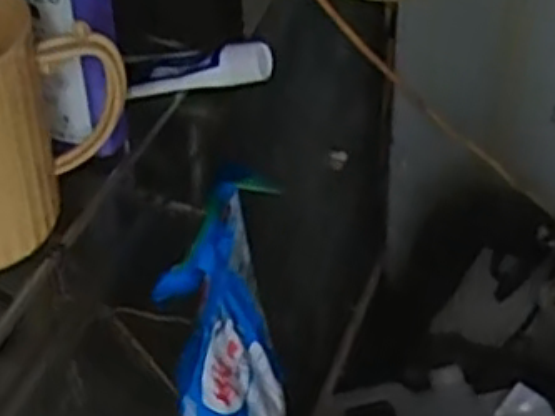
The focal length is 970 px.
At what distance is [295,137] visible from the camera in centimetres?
113.9

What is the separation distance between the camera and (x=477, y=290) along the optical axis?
63.68 inches

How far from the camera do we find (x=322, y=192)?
49.51 inches

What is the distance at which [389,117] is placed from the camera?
1336 millimetres

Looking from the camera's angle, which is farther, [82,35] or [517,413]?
[517,413]

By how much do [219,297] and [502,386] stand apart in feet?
3.699

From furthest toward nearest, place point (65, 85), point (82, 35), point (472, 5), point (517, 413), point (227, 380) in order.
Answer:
point (517, 413), point (472, 5), point (227, 380), point (65, 85), point (82, 35)

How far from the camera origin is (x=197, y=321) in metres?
0.597

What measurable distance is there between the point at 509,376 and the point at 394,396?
0.297 m

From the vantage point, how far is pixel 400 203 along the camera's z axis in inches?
57.98

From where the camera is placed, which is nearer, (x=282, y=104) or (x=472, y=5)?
(x=282, y=104)

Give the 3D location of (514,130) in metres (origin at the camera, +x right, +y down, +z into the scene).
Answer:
(0.353, -0.116, 1.460)

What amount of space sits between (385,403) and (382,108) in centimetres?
44.2

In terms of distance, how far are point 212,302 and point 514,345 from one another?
1.142 meters

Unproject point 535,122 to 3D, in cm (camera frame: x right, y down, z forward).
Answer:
(37.9, -12.6, 143.6)

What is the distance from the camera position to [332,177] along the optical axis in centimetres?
126.2

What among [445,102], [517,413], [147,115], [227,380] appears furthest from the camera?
[517,413]

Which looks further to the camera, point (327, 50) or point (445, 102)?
point (445, 102)

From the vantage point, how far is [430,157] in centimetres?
138.7

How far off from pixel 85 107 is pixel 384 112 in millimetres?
886

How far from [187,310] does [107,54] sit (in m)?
0.227

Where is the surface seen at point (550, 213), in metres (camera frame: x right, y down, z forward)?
(0.320, 0.007, 1.150)

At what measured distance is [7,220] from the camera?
0.422 m
